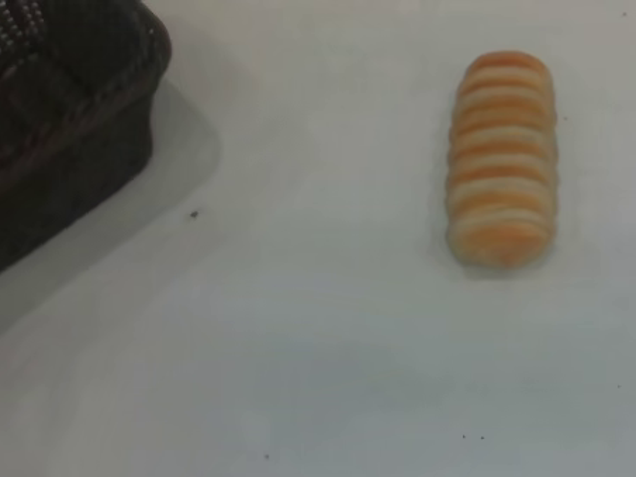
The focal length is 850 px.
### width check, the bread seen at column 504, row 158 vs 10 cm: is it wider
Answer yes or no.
No

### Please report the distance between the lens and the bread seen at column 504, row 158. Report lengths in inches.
Close to 18.6 in.

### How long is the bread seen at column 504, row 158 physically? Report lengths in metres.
Maybe 0.128 m.

